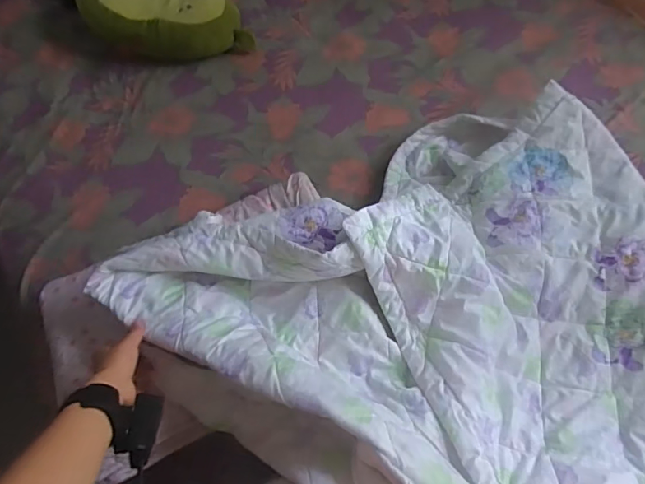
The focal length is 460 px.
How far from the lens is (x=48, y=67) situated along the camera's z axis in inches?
39.83

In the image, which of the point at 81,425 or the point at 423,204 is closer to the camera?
the point at 81,425

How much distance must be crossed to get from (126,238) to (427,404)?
0.589 m

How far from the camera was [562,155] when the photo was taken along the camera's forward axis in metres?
0.789

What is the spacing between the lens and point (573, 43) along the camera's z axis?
38.31 inches

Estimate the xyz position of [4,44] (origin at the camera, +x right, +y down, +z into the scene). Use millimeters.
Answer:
(-716, -448, 1029)

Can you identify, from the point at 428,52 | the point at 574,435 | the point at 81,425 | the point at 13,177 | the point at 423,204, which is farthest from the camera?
the point at 428,52

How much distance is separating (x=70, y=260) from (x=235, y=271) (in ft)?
1.207

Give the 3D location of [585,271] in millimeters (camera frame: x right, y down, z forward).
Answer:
(419, 45, 733)

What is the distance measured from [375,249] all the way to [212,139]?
1.500 feet

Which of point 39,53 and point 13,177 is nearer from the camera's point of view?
point 13,177

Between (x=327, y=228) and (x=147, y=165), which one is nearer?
(x=327, y=228)

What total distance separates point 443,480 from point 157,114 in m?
0.836

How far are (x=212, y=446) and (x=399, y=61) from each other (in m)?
0.822

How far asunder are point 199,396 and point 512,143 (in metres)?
0.655

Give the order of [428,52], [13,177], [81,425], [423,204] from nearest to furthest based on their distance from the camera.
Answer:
[81,425]
[423,204]
[13,177]
[428,52]

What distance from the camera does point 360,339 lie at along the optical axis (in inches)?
26.70

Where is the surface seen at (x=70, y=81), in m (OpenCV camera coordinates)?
(-0.551, -0.354, 1.001)

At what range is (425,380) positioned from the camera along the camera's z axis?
2.121 ft

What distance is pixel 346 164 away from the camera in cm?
90.5

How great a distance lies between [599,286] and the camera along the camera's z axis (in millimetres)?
724

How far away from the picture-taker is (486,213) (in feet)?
2.532

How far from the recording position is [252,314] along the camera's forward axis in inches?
27.71
